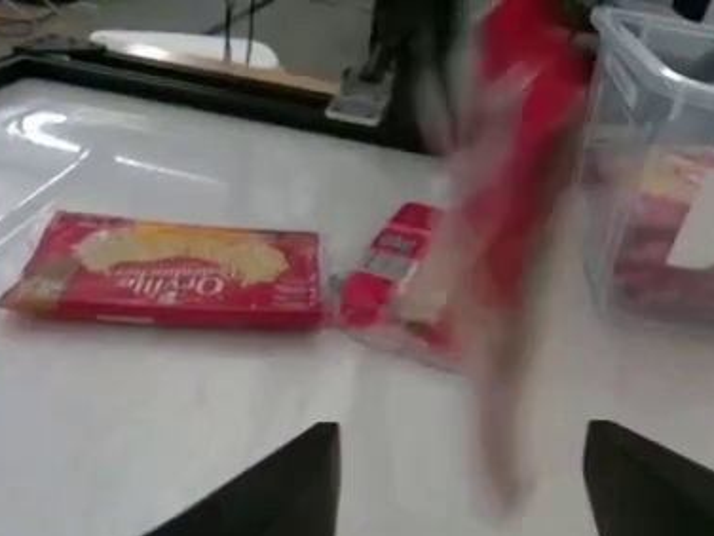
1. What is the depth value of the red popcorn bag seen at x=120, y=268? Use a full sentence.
The photo places the red popcorn bag seen at x=120, y=268 at a depth of 33.2 cm.
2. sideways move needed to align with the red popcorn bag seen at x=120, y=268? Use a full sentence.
Centering the tool tip on the red popcorn bag seen at x=120, y=268 calls for a sideways translation of 16.5 cm to the left.
